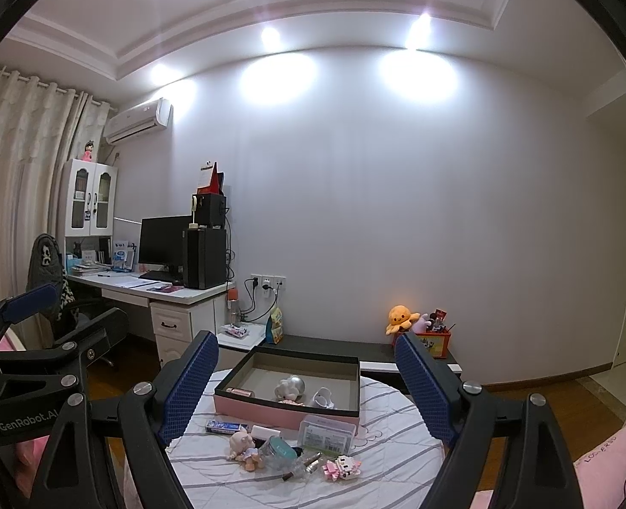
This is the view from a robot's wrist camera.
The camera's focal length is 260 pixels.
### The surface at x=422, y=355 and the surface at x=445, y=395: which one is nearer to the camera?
the surface at x=445, y=395

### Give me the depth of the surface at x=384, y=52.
58.0 in

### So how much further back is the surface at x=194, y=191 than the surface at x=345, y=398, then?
49.4 in

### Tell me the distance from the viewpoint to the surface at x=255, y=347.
24.8 in

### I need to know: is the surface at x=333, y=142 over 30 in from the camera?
yep

